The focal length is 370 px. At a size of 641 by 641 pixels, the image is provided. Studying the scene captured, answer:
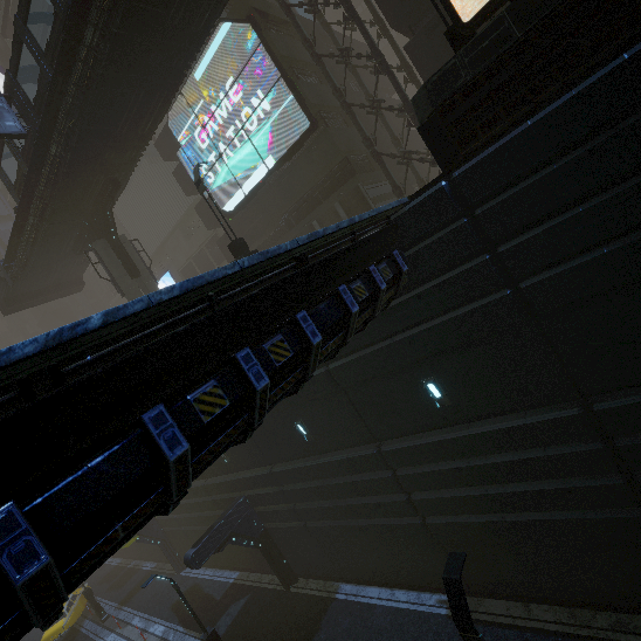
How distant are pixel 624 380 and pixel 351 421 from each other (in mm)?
7370

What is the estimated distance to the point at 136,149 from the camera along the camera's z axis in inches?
778

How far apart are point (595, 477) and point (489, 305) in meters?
4.90

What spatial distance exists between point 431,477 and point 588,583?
4.64 m

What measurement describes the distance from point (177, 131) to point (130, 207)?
16774mm

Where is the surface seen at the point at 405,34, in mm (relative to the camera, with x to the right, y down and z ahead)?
(4062, -13854, 18272)

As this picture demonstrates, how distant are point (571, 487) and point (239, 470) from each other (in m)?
13.4

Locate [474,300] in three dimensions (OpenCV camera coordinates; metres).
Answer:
(3.68, -0.50, 9.23)

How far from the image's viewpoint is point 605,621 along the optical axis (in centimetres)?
1027

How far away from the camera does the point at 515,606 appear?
11.8 meters

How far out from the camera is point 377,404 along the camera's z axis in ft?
39.3

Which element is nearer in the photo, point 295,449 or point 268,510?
point 295,449

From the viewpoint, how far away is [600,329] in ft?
26.8

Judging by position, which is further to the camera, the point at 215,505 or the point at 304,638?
the point at 215,505

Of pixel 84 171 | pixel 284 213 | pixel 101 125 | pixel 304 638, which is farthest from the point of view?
pixel 284 213

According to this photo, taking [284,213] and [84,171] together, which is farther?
[284,213]

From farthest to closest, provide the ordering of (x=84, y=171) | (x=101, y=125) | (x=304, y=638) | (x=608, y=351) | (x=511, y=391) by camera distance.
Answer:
1. (x=84, y=171)
2. (x=101, y=125)
3. (x=304, y=638)
4. (x=511, y=391)
5. (x=608, y=351)

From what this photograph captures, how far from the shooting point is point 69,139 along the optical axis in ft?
53.5

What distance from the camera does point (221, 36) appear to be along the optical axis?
2089 cm

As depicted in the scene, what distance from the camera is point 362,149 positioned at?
73.5 ft

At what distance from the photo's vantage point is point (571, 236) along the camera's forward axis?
7.61m

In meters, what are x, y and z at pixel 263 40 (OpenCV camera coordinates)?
(-3.06, -14.94, 19.72)

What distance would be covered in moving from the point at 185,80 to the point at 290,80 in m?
10.1
